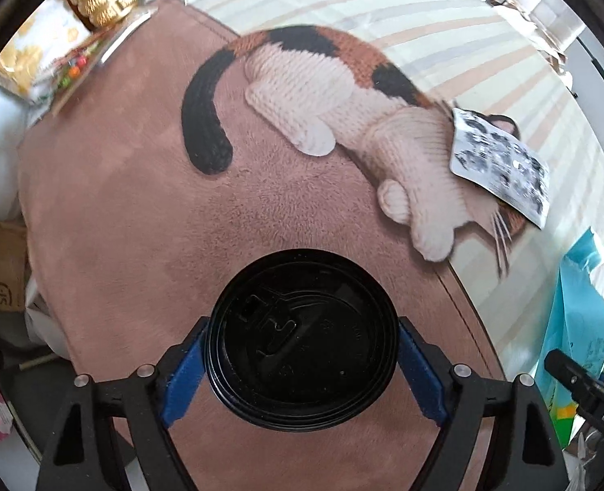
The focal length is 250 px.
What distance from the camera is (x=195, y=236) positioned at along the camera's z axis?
164 mm

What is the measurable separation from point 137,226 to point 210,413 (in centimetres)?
15.5

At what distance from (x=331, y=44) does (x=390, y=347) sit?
0.242m

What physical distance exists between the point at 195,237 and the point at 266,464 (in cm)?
19.3

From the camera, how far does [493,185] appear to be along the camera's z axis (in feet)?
0.530

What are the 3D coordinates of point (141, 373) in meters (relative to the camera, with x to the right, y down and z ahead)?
(-0.054, 0.043, 0.064)

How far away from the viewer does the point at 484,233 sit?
0.532 ft

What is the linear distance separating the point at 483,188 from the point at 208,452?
322 millimetres

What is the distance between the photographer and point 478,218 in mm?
163

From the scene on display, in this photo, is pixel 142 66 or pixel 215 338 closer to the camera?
pixel 215 338

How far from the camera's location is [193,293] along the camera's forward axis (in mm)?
161

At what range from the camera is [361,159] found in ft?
0.547

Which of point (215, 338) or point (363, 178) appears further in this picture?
point (363, 178)

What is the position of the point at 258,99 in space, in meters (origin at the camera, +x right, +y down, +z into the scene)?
(-0.034, -0.114, 0.171)

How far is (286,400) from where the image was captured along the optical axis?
0.305 ft

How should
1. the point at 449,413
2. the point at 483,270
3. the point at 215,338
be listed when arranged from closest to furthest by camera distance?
1. the point at 449,413
2. the point at 215,338
3. the point at 483,270

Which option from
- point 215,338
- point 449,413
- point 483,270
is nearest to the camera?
point 449,413

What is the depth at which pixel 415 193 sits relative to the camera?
164 mm

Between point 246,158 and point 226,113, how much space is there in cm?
4.6

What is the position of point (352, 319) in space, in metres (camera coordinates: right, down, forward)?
(0.022, 0.032, 0.105)

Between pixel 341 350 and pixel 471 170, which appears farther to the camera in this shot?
pixel 471 170

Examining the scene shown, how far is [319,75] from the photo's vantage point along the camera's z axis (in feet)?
0.567

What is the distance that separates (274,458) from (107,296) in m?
0.192
